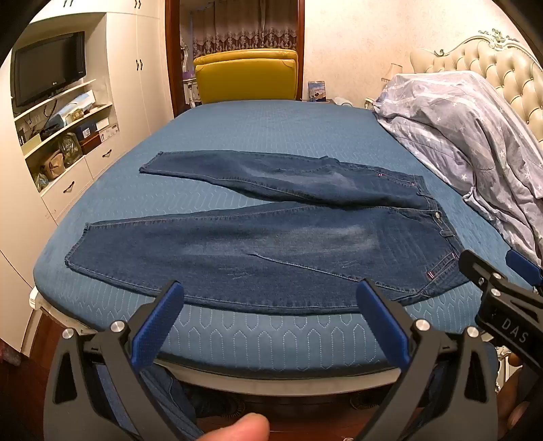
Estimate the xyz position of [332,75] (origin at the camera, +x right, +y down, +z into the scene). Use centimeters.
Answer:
(66.4, -162.9, 179.1)

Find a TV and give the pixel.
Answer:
[48, 68]

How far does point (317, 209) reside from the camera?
439 millimetres

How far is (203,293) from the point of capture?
0.307 m

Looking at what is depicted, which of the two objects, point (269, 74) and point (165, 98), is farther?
point (165, 98)

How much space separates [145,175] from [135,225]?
269 millimetres

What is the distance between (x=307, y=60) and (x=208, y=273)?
2.354 metres

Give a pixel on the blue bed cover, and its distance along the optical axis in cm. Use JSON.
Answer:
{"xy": [265, 129], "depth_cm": 88.6}

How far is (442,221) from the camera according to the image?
1.298 ft

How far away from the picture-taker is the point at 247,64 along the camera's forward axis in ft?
4.121

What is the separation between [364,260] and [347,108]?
1528 mm

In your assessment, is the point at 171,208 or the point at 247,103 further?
the point at 247,103

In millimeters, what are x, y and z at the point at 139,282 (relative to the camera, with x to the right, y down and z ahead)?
(-236, 103, 311)

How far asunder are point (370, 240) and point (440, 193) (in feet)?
1.551

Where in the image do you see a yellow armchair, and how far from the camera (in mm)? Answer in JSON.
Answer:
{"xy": [248, 75], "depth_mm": 1330}

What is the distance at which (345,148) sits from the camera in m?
0.752

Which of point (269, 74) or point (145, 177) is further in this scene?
point (269, 74)

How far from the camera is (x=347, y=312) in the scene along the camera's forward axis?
0.291 metres

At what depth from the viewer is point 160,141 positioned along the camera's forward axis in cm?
84.1

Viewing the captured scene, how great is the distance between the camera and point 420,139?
2.411 ft
